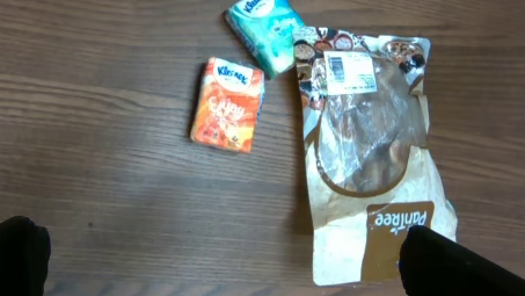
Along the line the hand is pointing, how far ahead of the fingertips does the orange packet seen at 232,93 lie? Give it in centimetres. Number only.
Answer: 22.2
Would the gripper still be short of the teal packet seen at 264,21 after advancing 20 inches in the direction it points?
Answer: No.
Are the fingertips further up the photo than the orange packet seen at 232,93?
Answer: No.
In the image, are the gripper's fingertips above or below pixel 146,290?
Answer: Above.
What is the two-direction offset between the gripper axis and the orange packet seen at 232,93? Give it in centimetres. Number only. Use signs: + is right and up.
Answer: 0.9, -5.7
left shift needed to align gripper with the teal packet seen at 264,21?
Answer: No.
